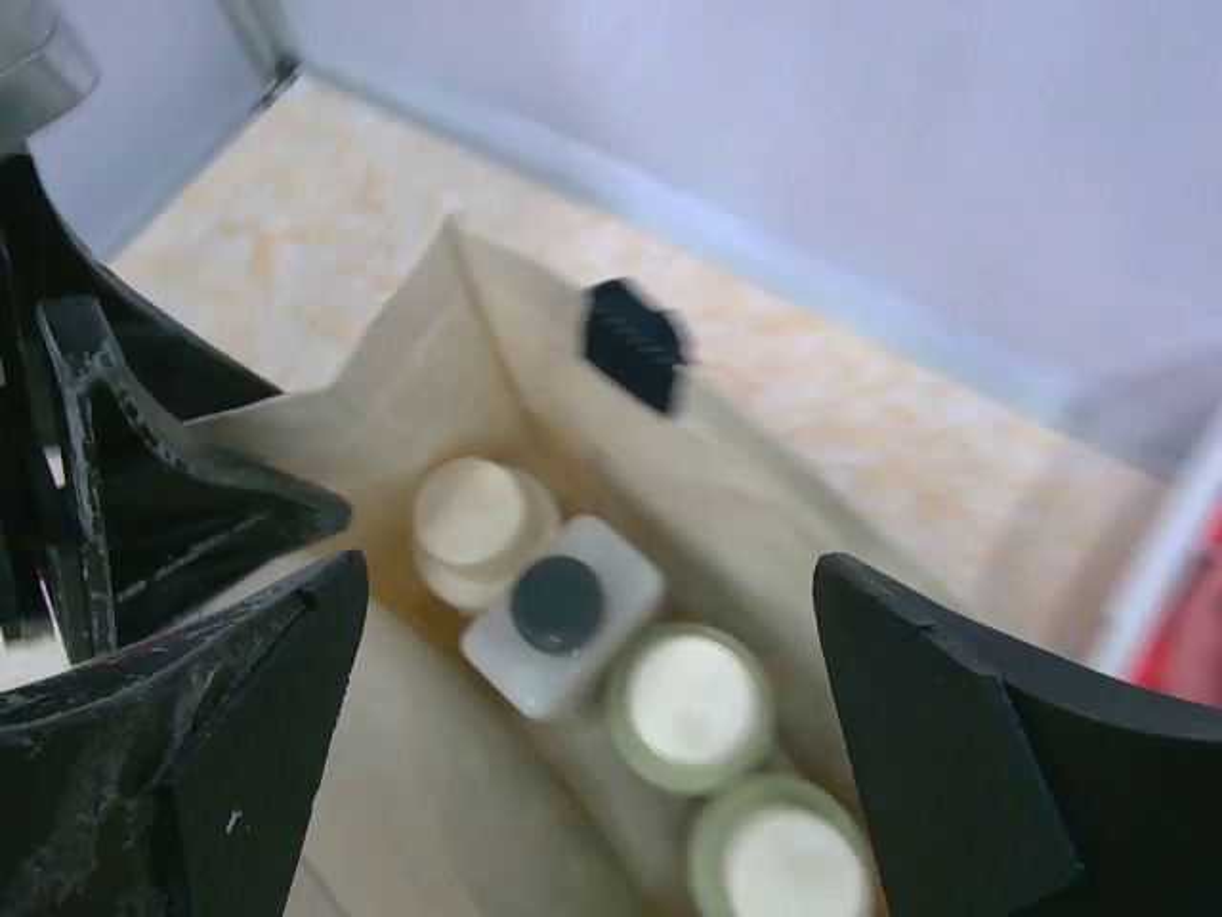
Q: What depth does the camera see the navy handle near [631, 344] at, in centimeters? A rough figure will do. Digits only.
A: 22
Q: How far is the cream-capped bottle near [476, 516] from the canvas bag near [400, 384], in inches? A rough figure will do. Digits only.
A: 3
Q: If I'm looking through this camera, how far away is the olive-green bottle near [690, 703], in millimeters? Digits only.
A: 277
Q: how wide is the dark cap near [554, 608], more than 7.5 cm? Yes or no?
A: No
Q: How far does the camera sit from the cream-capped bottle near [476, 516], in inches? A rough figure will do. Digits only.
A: 12
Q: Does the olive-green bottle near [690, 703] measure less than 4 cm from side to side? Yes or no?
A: No
